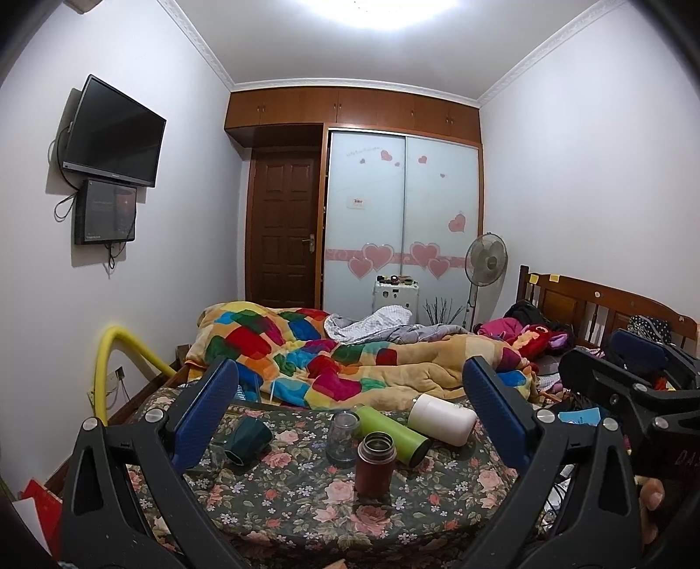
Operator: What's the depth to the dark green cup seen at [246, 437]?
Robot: around 16.2 in
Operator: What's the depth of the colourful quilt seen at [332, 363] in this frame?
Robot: around 36.9 in
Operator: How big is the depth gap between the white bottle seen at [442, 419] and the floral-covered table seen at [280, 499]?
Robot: around 5.4 in
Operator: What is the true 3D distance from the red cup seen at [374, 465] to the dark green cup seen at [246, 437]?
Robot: around 9.6 in
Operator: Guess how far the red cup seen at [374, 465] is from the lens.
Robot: around 12.8 in
